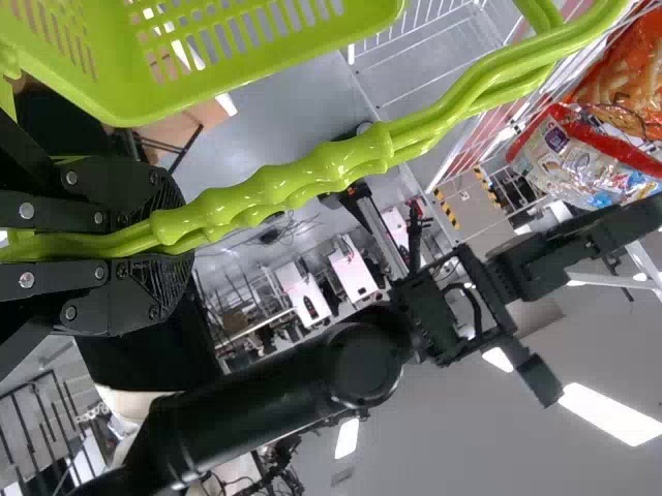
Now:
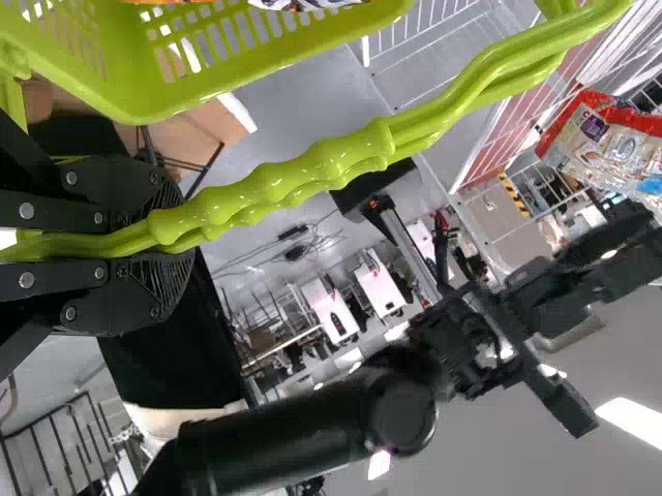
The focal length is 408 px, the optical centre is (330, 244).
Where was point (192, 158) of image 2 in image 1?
[169, 139]
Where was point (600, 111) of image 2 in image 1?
[563, 124]
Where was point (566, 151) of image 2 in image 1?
[531, 158]
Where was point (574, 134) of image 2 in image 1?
[539, 143]
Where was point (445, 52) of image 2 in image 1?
[427, 54]
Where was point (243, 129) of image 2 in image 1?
[224, 113]
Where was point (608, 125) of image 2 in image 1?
[569, 138]
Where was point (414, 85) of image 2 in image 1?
[396, 85]
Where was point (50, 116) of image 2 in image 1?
[22, 89]
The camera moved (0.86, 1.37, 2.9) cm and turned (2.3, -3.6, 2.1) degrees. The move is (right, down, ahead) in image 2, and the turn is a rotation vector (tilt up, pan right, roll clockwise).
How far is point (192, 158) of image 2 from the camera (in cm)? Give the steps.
Same point in image 1: (169, 139)
Lens distortion: small
With the camera's turn undone = (169, 139) rotated by (-2.3, 3.6, -2.1) degrees = (196, 164)
Parallax in y = 164 - 158 = 6 px, too small to triangulate
Depth ≈ 161.8 cm
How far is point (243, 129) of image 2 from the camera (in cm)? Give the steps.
Same point in image 1: (224, 113)
Lens distortion: small
With the camera's turn undone = (224, 113) rotated by (-2.3, 3.6, -2.1) degrees = (248, 136)
Parallax in y = 136 - 129 = 7 px, too small to triangulate
Depth ≈ 166.3 cm
